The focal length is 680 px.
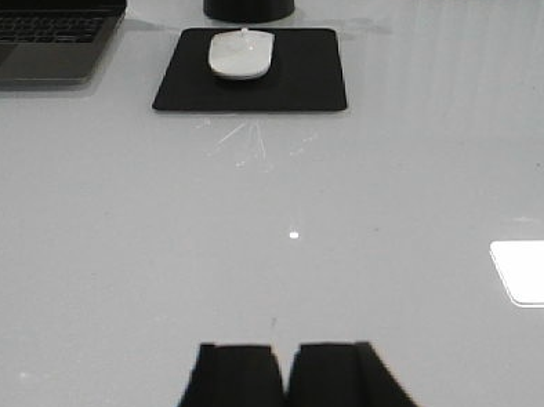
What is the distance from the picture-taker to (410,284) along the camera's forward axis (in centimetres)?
37.6

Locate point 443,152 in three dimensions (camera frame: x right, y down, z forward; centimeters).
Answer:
(12.7, -3.8, 50.4)

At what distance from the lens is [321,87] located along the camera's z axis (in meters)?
0.601

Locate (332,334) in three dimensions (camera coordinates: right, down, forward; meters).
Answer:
(0.031, 0.067, 0.345)

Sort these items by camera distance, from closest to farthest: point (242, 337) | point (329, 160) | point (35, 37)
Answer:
1. point (242, 337)
2. point (329, 160)
3. point (35, 37)

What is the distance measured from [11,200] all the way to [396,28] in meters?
0.464

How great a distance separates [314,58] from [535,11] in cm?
29.4

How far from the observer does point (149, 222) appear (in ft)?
1.405

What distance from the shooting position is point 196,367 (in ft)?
0.348

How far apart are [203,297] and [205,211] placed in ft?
0.275

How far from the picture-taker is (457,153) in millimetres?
502

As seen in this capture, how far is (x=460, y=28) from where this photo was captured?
737 mm

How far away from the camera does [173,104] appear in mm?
574

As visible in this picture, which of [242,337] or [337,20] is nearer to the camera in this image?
[242,337]

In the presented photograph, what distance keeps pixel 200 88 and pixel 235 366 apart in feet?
1.677

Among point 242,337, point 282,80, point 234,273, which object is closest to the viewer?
point 242,337

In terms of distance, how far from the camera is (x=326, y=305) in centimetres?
36.2

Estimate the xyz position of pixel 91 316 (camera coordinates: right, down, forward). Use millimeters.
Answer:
(-94, 59, 356)

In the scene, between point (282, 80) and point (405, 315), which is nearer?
point (405, 315)

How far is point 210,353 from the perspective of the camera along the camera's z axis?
109 millimetres

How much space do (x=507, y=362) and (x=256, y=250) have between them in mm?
152

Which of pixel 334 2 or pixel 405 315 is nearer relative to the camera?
pixel 405 315

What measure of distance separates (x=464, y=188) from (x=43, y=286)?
276 millimetres
